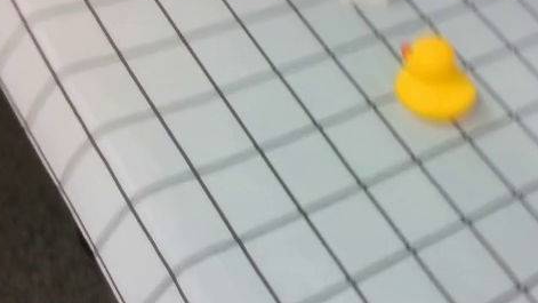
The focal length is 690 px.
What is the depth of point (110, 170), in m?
0.371
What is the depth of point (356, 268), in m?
0.359
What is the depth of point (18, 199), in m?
1.254
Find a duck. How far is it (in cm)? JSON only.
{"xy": [434, 81], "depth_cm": 40.9}
